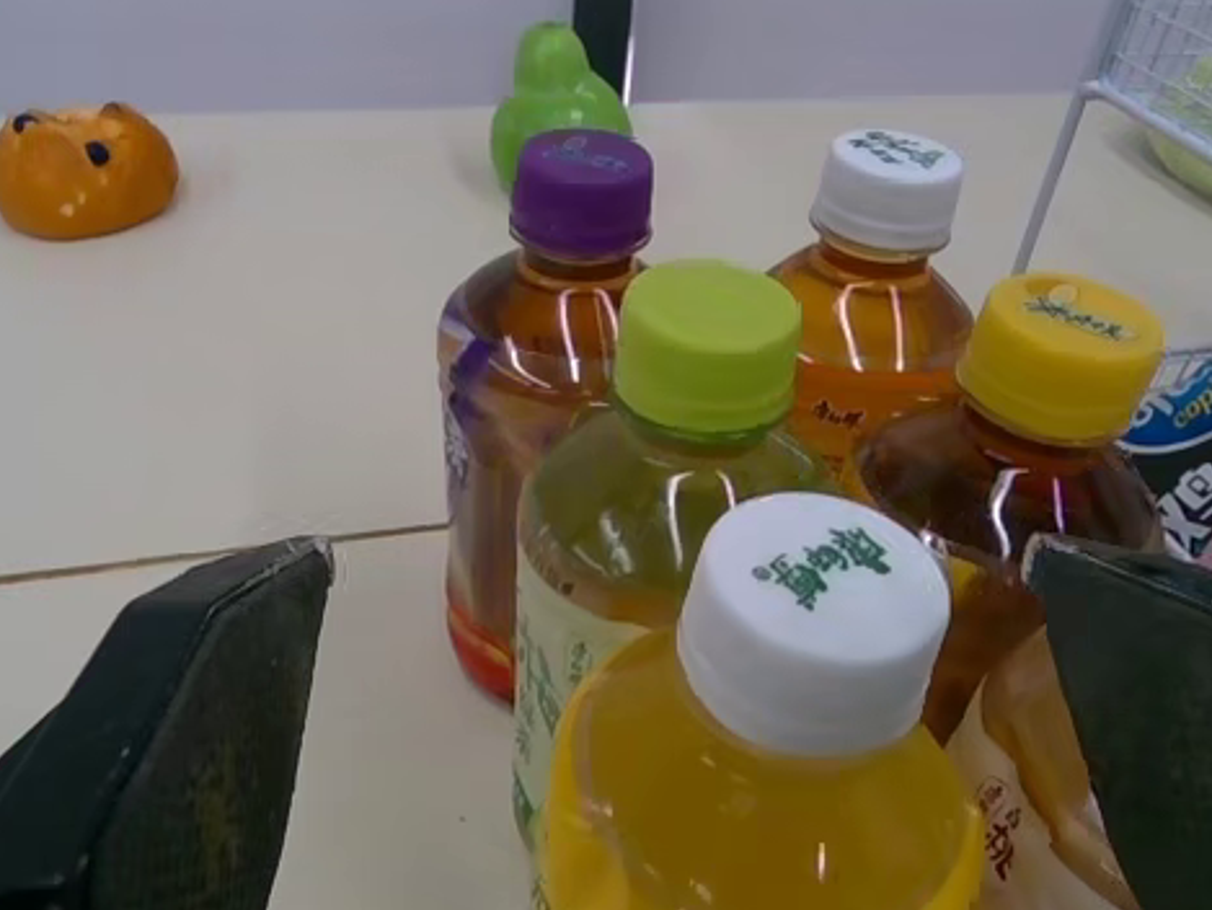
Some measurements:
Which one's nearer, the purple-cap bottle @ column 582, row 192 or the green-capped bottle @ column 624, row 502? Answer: green-capped bottle
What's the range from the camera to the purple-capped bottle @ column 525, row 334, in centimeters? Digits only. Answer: 22.0
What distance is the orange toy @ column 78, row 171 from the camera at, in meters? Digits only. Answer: 0.461
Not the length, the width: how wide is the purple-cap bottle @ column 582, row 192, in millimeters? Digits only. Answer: 29
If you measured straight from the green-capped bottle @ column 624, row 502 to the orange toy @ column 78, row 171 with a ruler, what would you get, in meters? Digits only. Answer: 0.403
